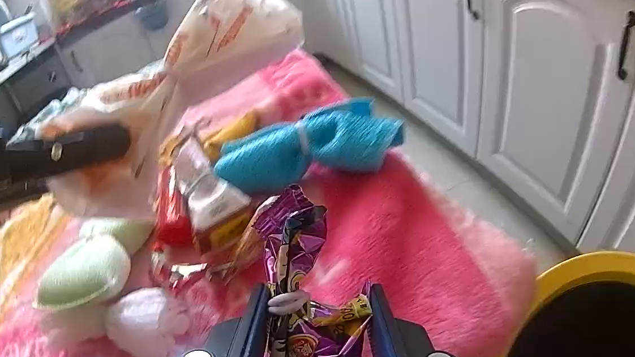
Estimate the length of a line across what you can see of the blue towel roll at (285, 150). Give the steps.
Physical span ≈ 16.0 cm
Opposite edges: (215, 164), (403, 127)
Span in the image = √((403 - 215)² + (164 - 127)²) = 192 px
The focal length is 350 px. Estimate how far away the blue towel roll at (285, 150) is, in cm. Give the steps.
Depth = focal length · physical span / span in the image = 350 · 16.0 / 192 = 29.2 cm
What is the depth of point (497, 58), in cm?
68.0
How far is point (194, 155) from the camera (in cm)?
28.6
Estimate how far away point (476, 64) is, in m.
0.760
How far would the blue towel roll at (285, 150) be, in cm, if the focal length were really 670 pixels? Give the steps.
Depth = focal length · physical span / span in the image = 670 · 16.0 / 192 = 55.8 cm
